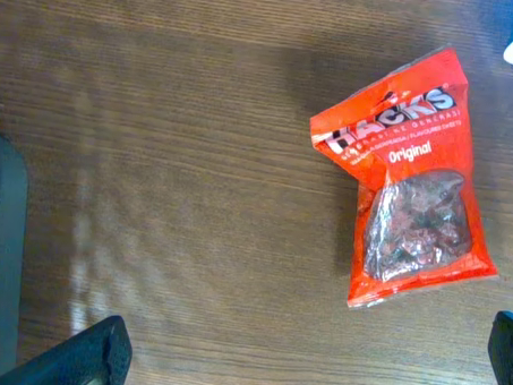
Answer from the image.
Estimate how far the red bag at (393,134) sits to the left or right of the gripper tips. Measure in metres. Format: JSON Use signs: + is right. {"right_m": 0.050}
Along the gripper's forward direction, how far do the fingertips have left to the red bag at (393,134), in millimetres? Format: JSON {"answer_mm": 150}
